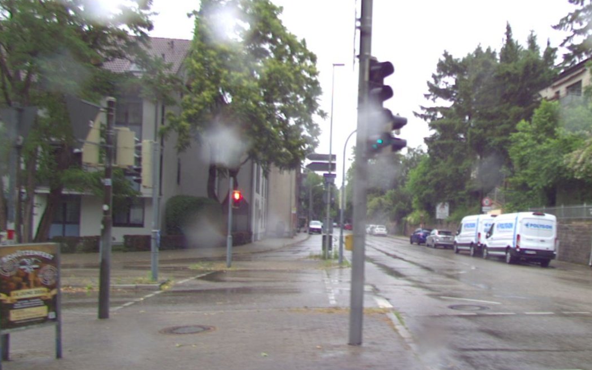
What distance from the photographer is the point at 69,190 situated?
31663 millimetres

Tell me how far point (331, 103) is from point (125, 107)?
962cm

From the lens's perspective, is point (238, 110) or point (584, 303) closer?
point (584, 303)

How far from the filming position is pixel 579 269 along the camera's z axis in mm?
25693

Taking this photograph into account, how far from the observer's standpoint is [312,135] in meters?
37.1

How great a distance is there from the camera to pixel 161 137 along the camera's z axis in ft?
95.3

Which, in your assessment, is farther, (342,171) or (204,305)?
(342,171)

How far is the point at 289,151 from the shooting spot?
39.0m

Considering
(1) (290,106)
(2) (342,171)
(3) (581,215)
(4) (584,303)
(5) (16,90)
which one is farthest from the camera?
(1) (290,106)

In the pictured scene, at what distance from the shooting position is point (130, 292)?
13.7 m

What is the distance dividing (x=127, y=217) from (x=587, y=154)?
24.7 metres

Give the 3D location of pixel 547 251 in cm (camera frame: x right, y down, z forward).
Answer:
(1169, 298, 2491)

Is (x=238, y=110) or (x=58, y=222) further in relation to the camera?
(x=58, y=222)

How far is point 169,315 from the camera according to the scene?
10.4 m

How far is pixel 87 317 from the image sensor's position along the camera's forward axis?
32.9 ft

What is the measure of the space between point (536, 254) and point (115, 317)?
20417 mm

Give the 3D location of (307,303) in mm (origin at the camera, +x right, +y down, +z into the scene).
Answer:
(261, 2356, 11513)

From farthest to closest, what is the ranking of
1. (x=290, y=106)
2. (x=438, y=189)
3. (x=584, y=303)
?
(x=438, y=189)
(x=290, y=106)
(x=584, y=303)

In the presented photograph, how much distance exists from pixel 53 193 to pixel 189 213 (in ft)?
21.2

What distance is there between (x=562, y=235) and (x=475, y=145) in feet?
50.8

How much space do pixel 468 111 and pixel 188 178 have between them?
23.7 meters

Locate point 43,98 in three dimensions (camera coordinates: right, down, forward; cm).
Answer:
(-1084, -359, 2678)

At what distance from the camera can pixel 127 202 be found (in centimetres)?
3305
